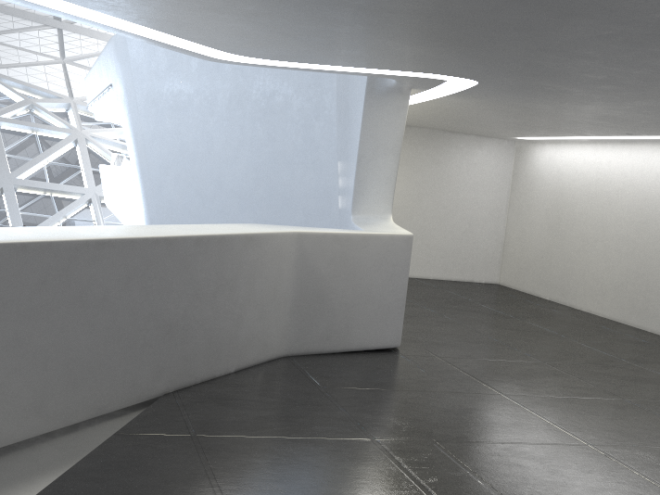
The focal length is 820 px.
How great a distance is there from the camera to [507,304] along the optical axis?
1861 centimetres

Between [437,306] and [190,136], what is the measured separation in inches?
297

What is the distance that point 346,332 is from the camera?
38.0ft

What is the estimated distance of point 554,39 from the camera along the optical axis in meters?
7.51

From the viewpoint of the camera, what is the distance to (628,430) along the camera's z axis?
9.46 meters

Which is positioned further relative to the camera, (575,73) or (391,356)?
(391,356)

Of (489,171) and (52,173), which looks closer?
(489,171)

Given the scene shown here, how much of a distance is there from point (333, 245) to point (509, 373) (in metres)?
3.03

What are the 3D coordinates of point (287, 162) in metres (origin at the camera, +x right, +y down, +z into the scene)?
(-0.90, -1.81, 17.49)

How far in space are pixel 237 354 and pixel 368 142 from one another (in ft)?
16.1

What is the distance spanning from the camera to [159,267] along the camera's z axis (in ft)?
26.8

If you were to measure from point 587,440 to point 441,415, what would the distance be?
1498 millimetres

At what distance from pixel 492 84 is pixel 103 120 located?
30010 mm

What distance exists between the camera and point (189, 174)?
20107 mm

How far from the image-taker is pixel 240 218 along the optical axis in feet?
61.2

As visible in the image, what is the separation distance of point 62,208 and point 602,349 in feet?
129

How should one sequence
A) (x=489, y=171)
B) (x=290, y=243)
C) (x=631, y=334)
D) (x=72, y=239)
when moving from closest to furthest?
(x=72, y=239)
(x=290, y=243)
(x=631, y=334)
(x=489, y=171)

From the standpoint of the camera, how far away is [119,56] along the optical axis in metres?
23.0

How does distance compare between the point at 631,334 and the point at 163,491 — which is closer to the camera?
the point at 163,491

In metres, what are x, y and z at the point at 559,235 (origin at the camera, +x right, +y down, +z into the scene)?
(5.47, -0.29, 20.05)

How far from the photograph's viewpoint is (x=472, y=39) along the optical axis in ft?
25.8

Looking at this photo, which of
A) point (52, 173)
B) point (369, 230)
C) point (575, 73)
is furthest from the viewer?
point (52, 173)

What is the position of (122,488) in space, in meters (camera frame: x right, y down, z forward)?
(-1.53, 1.78, 6.07)
